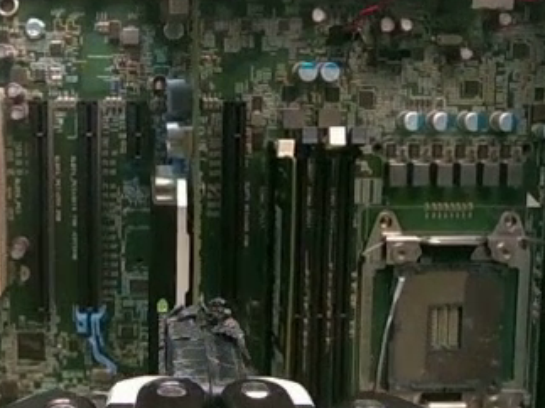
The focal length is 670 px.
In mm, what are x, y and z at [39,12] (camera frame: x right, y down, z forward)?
(-96, -79, 260)

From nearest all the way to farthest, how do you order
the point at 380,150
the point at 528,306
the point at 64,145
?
1. the point at 64,145
2. the point at 380,150
3. the point at 528,306

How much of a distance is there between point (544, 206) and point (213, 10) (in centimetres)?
17.0

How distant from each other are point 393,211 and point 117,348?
135 mm

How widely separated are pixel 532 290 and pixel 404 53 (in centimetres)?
12.3

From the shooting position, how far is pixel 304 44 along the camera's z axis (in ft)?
0.93

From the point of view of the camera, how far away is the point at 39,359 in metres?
0.29

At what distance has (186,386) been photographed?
118 millimetres

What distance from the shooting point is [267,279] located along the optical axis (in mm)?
296

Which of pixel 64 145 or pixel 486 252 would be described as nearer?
pixel 64 145

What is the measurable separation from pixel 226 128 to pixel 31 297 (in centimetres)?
11.1

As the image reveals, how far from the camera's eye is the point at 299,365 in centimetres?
30.4

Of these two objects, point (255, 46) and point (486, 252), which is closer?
point (255, 46)

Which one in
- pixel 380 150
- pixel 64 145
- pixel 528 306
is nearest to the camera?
pixel 64 145

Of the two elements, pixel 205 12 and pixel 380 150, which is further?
pixel 380 150

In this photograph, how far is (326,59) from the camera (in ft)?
0.94

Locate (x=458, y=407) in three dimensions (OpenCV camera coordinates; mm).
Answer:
(80, 89, 319)

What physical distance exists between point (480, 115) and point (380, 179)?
0.166 ft

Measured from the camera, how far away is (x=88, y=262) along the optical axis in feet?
0.91

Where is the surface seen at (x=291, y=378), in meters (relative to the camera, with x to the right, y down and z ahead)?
(0.007, 0.075, 0.302)

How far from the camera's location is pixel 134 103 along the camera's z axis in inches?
10.61

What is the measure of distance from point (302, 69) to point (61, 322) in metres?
0.15

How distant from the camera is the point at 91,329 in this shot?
278 millimetres
